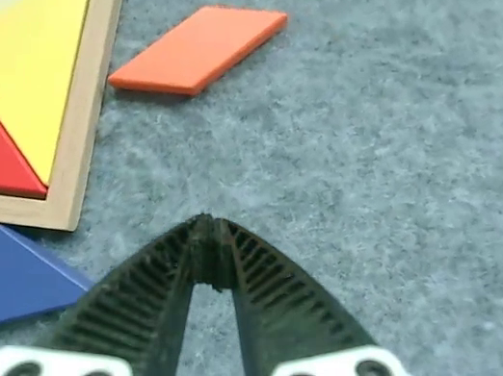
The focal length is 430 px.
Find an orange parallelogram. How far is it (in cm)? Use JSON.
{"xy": [198, 49], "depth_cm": 16.9}
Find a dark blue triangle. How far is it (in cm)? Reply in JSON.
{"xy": [6, 282], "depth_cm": 15.3}
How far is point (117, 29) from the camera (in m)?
0.18
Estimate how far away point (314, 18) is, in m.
0.18
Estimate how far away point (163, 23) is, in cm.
18.2
